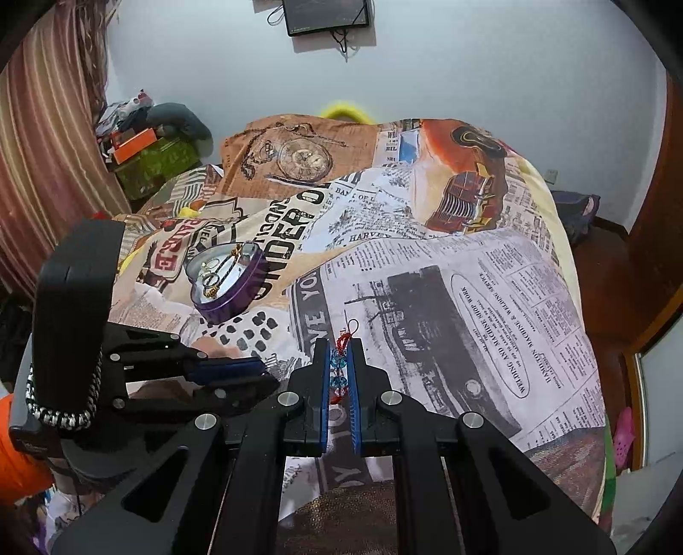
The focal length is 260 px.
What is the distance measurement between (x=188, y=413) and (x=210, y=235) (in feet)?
1.022

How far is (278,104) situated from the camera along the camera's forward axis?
1.192 m

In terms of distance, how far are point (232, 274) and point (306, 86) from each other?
129.2 cm

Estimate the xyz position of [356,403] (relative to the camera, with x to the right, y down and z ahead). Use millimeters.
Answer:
(8, 38, 77)

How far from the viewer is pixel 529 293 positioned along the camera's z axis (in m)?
0.205

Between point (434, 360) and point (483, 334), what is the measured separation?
52mm

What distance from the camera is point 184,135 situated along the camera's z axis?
1.301 m

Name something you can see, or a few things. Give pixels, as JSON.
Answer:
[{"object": "wall monitor", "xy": [326, 15]}, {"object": "striped curtain", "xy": [38, 141]}]

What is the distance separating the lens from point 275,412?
0.231ft

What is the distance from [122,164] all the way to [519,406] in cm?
187.3

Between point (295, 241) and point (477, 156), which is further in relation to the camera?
point (477, 156)

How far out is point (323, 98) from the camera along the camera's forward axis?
112.6 centimetres

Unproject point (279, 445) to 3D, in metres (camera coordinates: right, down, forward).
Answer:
(-0.014, 0.044, 0.061)

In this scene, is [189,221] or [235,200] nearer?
[189,221]

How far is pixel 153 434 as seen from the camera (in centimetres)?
8.8

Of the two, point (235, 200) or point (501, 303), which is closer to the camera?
point (501, 303)

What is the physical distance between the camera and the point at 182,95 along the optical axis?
1179mm

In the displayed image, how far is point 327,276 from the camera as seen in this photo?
232 mm
